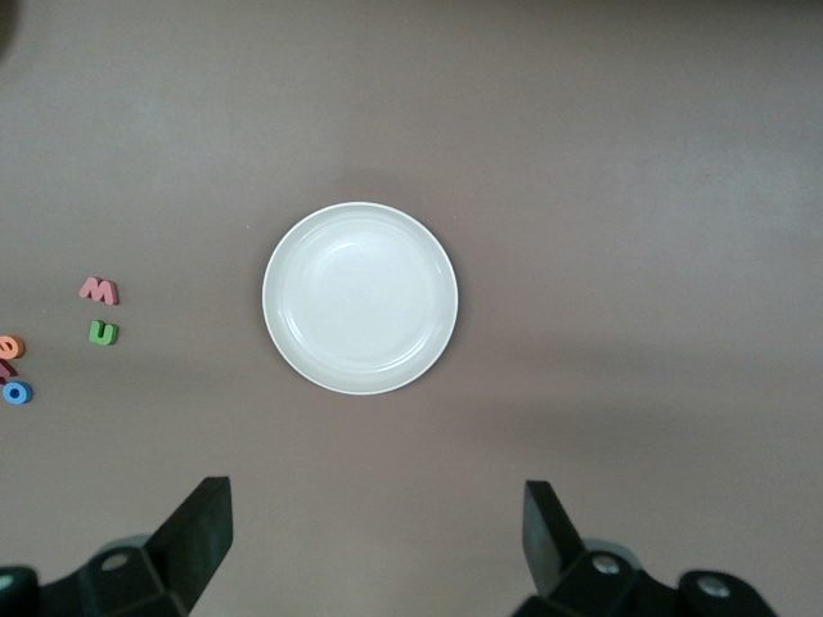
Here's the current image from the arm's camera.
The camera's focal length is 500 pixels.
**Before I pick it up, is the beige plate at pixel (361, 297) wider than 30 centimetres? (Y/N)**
N.

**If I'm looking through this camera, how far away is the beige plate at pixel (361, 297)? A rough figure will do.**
53 centimetres.

